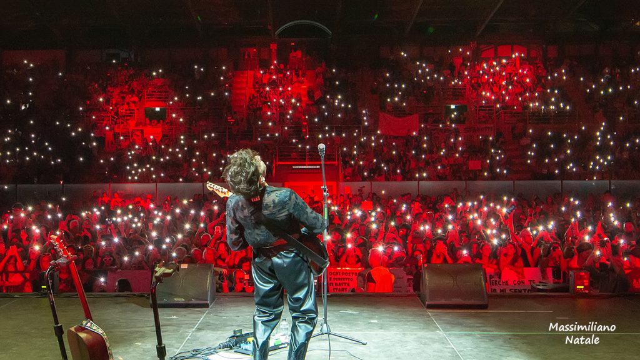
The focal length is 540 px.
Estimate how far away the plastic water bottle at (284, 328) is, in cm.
469.1
